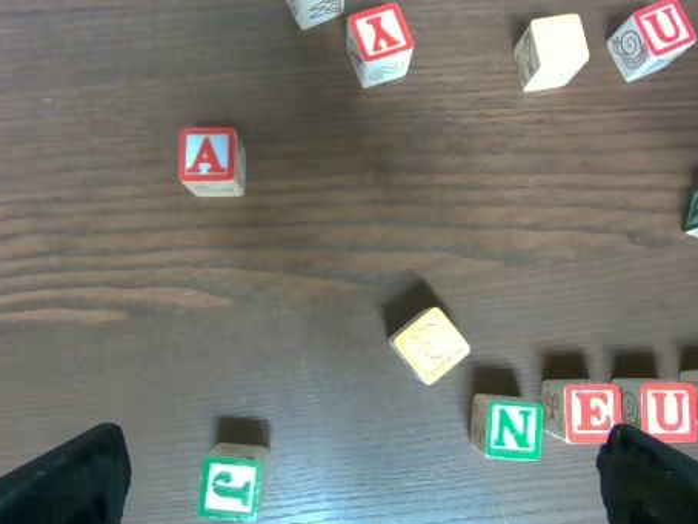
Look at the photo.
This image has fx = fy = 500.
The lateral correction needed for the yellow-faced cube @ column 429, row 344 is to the right.
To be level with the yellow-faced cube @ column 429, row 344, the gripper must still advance 148 mm.
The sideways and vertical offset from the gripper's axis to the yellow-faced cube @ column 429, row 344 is 36 mm to the right and 74 mm down.
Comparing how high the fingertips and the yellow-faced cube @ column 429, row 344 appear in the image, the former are lower.
